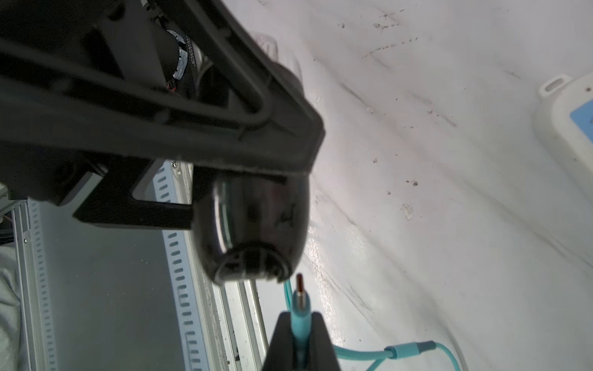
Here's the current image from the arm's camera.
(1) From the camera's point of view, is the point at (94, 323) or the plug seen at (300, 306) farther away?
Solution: point at (94, 323)
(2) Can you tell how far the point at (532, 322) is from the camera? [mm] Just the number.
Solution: 189
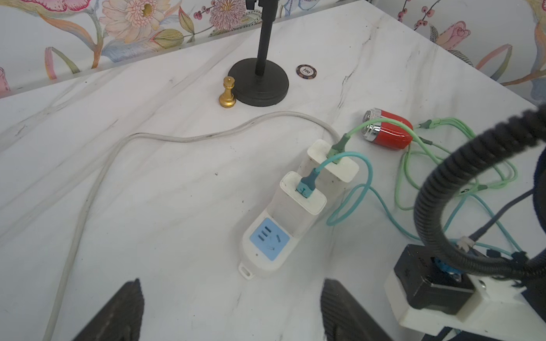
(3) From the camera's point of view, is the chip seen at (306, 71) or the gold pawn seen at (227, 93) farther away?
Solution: chip
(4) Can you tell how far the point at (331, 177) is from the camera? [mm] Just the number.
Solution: 296
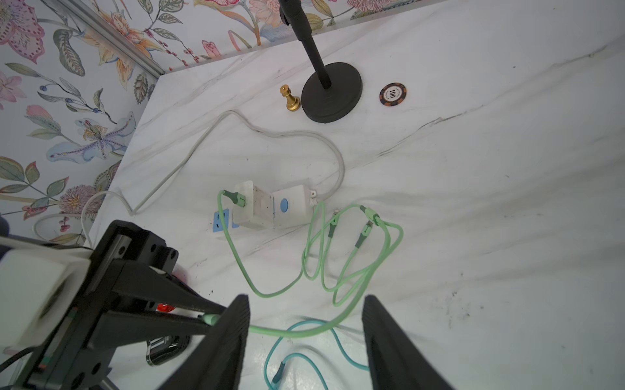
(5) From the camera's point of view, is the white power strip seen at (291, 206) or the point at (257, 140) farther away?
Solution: point at (257, 140)
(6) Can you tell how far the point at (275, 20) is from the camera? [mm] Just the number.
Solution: 495
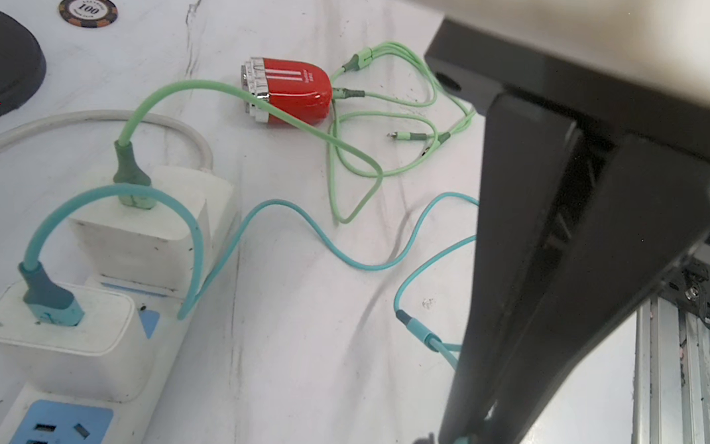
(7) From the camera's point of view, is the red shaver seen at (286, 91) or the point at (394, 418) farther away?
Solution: red shaver seen at (286, 91)
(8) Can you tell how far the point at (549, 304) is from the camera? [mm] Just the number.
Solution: 85
